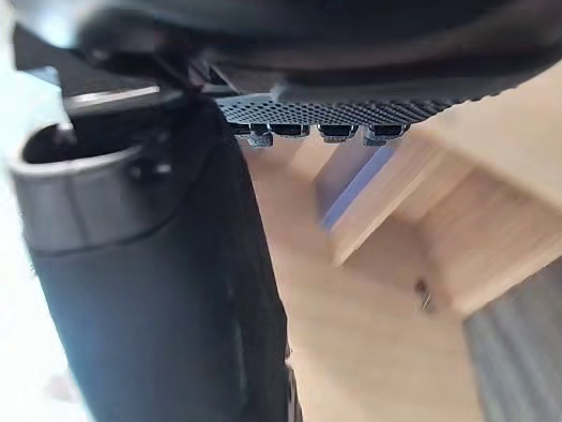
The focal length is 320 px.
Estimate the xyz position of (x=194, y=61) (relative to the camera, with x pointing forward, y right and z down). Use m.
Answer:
(0.052, -0.014, -0.024)

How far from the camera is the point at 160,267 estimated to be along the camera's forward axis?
5.1cm

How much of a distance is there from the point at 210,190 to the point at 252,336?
0.094 ft

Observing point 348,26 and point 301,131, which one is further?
point 301,131

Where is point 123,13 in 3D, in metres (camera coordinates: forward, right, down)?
(0.044, -0.021, -0.027)

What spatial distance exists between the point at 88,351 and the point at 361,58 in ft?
0.205

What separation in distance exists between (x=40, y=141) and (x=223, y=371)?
0.047m

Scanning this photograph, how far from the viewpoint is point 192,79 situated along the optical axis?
56mm

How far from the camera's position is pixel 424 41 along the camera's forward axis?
0.047 metres

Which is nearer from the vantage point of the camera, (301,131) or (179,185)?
(179,185)

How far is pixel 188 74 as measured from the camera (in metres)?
0.055

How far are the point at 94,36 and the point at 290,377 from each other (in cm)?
8.3

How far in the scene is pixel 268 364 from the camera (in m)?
0.065

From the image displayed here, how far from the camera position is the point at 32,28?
49 mm

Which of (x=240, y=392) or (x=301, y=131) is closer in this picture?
(x=240, y=392)

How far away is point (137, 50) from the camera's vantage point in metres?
0.050

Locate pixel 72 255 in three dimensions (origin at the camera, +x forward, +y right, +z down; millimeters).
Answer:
(49, -31, 7)

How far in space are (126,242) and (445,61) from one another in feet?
0.187

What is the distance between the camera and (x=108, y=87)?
5.1cm

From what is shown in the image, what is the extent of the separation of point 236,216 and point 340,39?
1.37 inches

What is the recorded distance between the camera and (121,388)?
2.11 inches
